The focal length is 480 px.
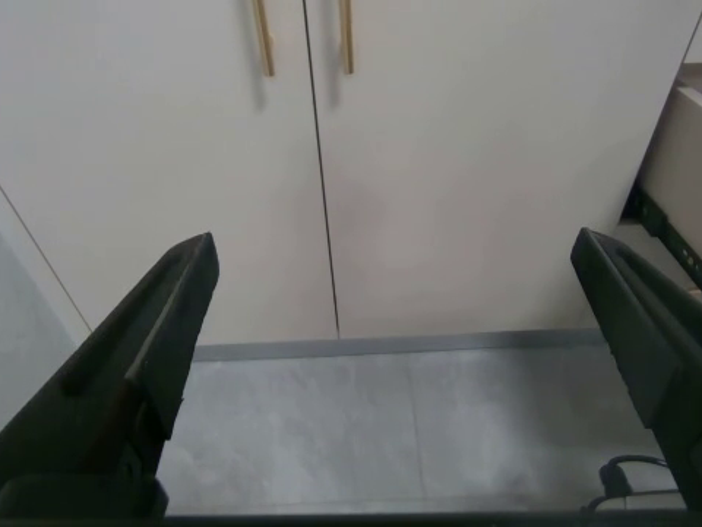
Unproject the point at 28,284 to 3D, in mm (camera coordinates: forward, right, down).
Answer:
(680, -464, 31)

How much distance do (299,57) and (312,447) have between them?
1.987 ft

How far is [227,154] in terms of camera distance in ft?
1.85

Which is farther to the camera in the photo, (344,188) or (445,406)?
(445,406)

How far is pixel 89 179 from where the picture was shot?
580mm

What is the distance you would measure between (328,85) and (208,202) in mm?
220

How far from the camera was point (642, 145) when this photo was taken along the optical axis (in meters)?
0.57

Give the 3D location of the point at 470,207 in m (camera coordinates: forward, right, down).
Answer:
(0.628, 0.159, -0.075)

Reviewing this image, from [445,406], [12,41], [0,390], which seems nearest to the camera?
[12,41]

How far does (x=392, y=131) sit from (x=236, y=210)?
0.23 m

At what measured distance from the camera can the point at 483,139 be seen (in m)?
0.56

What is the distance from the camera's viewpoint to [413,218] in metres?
0.64

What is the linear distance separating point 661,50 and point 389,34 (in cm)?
29.4

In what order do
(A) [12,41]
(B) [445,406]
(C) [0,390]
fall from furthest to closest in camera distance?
(B) [445,406] → (C) [0,390] → (A) [12,41]

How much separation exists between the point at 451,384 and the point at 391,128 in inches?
20.61

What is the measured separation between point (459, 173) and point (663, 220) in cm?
26.3

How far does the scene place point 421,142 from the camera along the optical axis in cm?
56.0

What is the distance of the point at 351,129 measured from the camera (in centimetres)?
54.6

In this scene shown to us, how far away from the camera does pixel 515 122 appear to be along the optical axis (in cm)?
54.4

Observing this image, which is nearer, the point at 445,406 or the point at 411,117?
the point at 411,117

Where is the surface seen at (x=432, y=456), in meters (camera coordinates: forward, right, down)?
(0.768, 0.133, 0.318)

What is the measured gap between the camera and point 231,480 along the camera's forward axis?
0.75 metres
